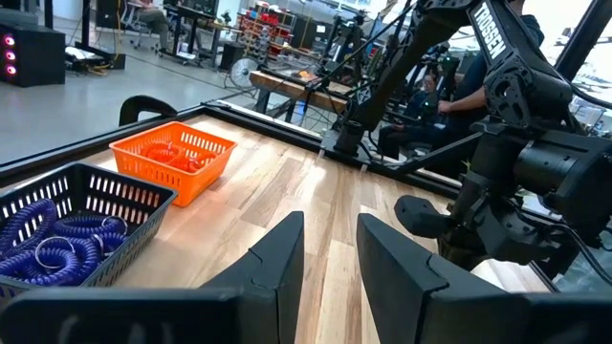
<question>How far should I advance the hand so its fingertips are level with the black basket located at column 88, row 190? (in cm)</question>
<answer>21 cm from the fingertips.</answer>
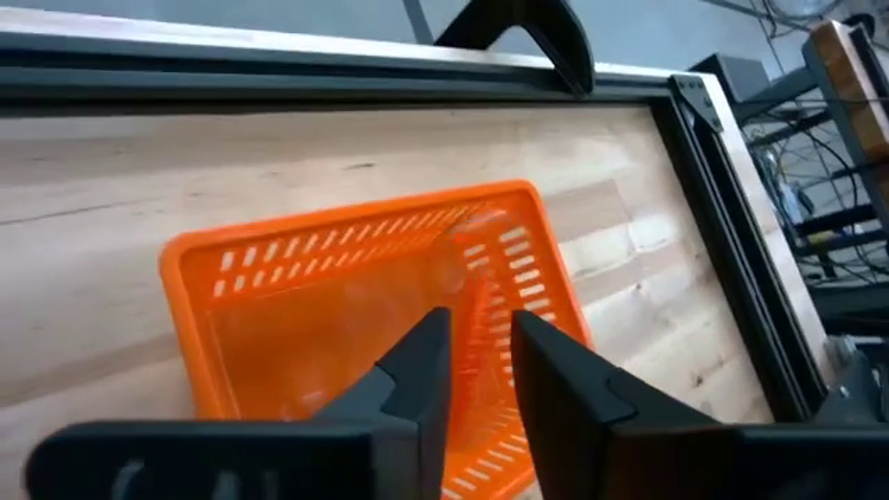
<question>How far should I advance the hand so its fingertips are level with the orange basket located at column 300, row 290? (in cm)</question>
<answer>8 cm from the fingertips.</answer>
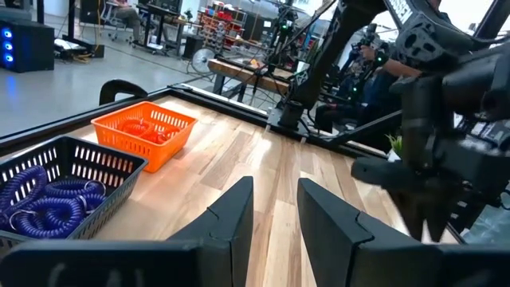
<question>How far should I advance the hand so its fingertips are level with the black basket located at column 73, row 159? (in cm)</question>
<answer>21 cm from the fingertips.</answer>
